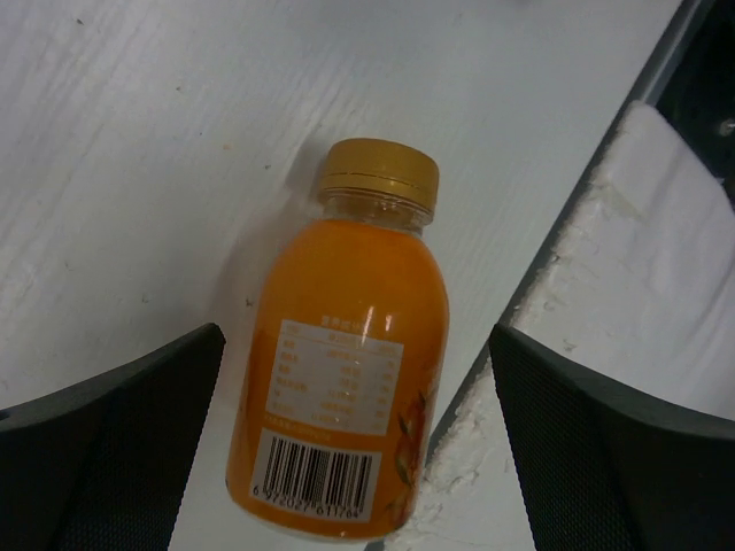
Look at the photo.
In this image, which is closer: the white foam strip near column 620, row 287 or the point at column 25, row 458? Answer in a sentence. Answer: The point at column 25, row 458 sits closer.
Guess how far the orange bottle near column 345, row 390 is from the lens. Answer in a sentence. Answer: That's 5 in.
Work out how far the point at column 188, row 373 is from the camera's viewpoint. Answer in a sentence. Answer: I'd say 5 in.
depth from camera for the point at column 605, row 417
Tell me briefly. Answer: 3 in.
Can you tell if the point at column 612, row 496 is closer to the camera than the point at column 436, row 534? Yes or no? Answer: yes
